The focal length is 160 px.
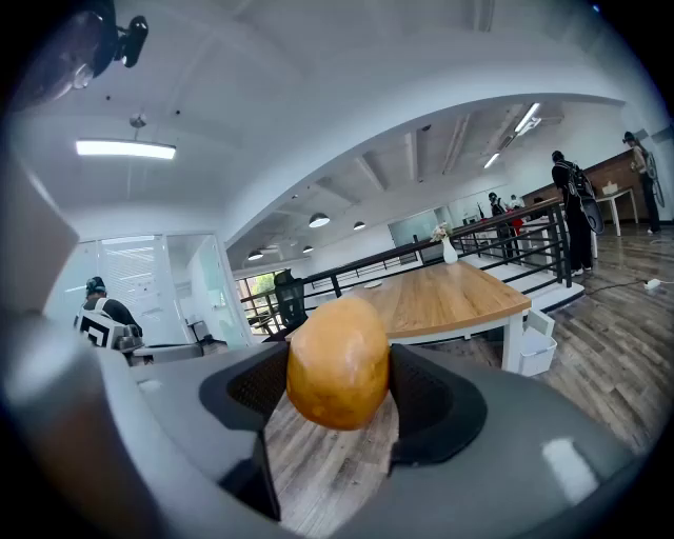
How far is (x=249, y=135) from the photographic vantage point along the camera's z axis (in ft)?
6.839

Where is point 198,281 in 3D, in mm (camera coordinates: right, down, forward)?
(-3909, 411, 3547)

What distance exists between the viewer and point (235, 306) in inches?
101.95

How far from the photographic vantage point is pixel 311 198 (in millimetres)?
5348

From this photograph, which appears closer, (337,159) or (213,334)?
(337,159)

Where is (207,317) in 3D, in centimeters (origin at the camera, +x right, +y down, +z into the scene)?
(-372.1, 143.6, 363.0)

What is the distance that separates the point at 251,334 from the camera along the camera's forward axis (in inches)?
105.23

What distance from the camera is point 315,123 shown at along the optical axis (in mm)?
1606

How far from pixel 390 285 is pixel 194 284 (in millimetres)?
5510

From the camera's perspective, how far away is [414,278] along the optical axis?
3.504ft

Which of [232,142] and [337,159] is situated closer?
[337,159]

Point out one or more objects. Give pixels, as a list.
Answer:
- food (337,353)

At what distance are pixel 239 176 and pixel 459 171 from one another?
715.3 cm

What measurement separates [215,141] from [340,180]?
3.831 m

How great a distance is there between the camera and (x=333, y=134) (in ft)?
4.990

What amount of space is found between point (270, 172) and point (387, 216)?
537.9 centimetres

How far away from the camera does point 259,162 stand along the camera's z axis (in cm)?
211.6

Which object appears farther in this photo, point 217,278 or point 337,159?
point 217,278
